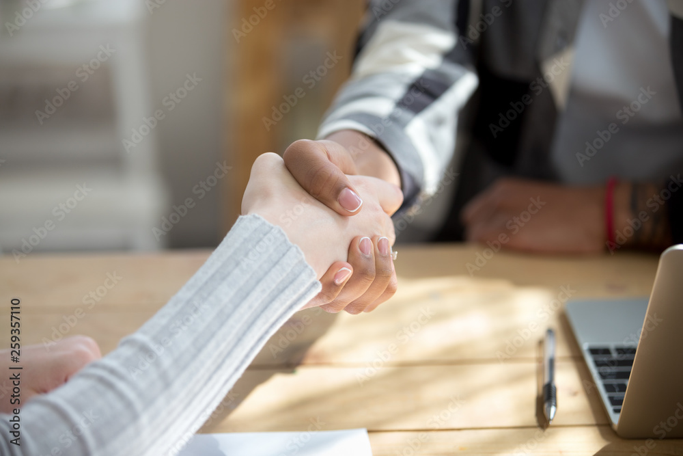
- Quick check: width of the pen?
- The true width of the pen is 0.9 cm.
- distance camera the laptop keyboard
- The distance between the lens and the laptop keyboard is 70.2 cm.
